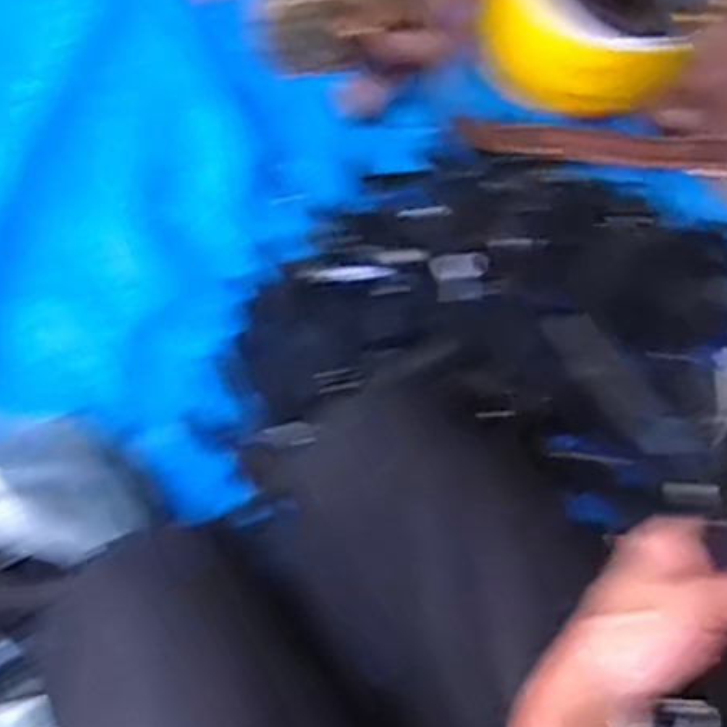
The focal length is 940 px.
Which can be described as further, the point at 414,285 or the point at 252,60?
the point at 252,60

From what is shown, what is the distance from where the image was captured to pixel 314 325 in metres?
0.856

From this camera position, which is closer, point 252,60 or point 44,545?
point 44,545

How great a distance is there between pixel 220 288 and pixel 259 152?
147 mm

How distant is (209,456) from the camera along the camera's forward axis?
0.830m

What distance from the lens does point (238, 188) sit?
0.923 metres

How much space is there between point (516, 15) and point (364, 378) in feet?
1.152

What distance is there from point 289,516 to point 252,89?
1.421 ft

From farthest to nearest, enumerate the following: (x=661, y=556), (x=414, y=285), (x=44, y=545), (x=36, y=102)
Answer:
(x=36, y=102) > (x=414, y=285) > (x=44, y=545) > (x=661, y=556)

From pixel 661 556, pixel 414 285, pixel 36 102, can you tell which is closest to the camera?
pixel 661 556

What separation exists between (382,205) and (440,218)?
0.067 m

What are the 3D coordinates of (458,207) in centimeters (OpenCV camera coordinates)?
(8.8, -14.5, 87.3)

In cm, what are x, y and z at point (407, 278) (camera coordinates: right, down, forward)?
(3.9, -7.5, 83.7)

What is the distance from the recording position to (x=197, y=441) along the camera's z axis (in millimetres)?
836

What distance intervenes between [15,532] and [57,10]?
0.682m

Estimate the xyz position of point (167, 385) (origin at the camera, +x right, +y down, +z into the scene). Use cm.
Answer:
(-17.7, 2.0, 85.6)

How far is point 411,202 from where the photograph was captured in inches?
34.88

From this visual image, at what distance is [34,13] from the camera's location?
1.011m

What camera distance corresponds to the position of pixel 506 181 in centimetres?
88.8

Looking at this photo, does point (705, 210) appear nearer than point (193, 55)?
Yes

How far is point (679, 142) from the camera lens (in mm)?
909

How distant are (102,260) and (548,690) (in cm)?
64.9

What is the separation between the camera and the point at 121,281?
2.917ft
